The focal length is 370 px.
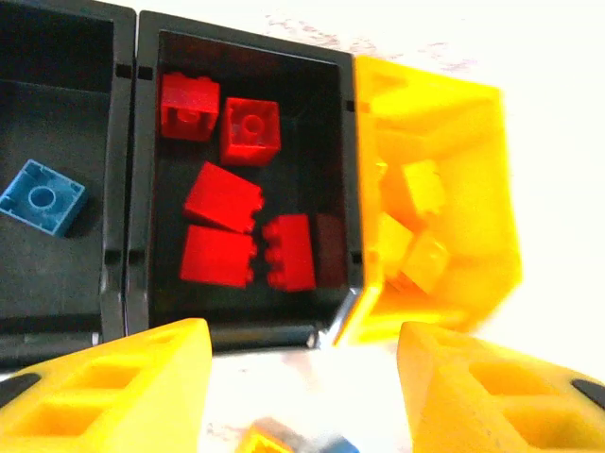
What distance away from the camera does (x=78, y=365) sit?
68 millimetres

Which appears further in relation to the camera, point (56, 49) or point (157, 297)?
point (157, 297)

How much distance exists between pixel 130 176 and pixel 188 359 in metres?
0.121

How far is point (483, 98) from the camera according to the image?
0.851ft

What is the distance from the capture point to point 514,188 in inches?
14.32

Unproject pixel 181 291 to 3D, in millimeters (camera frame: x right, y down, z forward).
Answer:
(-78, 43, 240)

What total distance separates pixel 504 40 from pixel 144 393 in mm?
469

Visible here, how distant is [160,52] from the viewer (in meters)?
0.191

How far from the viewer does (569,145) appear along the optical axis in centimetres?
40.3

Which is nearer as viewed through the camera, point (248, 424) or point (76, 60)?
point (76, 60)

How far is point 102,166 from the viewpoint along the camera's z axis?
0.769 ft

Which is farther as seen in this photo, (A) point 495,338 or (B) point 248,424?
(A) point 495,338

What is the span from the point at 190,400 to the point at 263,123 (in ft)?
0.610

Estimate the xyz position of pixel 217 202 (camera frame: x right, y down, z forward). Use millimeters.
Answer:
(-51, -14, 225)

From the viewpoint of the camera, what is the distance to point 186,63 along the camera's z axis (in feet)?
0.684

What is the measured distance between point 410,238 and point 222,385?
166 millimetres

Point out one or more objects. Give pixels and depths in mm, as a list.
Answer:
- black bin [312, 104]: 250 mm
- yellow bin [473, 189]: 269 mm

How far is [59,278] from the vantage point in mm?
218
